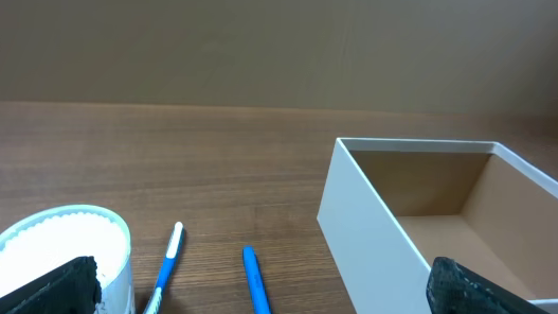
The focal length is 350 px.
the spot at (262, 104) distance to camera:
63.4 cm
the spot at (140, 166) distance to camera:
42.6 cm
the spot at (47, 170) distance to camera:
39.4 cm
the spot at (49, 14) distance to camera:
47.9 cm
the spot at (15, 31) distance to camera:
48.0 cm
